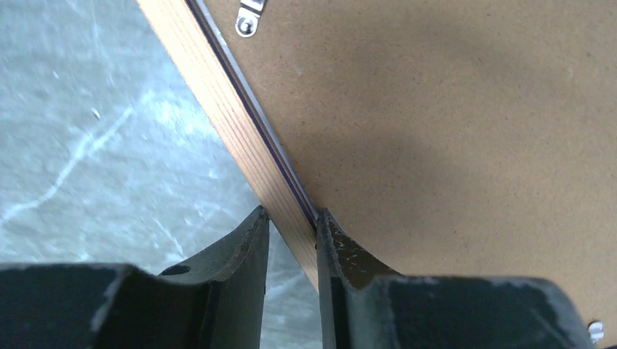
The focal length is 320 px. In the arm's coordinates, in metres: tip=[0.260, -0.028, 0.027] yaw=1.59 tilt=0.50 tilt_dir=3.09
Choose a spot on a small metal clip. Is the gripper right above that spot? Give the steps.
Small metal clip: at (247, 21)
Going straight down, the gripper lands at: (294, 209)
Offset right in the picture ≈ -0.019 m
Offset up in the picture ≈ 0.083 m
Picture right, in the arm's axes = (cos(yaw), sin(yaw)) = (cos(1.59), sin(1.59)) = (-0.019, 1.000)
Picture up, in the arm's axes = (-sin(yaw), cos(yaw)) = (-1.000, -0.019)
Move = offset right × picture right + offset up × picture up = -0.019 × (-0.019, 1.000) + 0.083 × (-1.000, -0.019) = (-0.083, -0.021) m
Goal = tip + move = (0.260, -0.028) + (-0.083, -0.021) = (0.177, -0.049) m
Length of the move = √((-0.083)² + (-0.021)²) = 0.086 m
Lined up (within 0.02 m)? 0.086 ≥ 0.02, so no
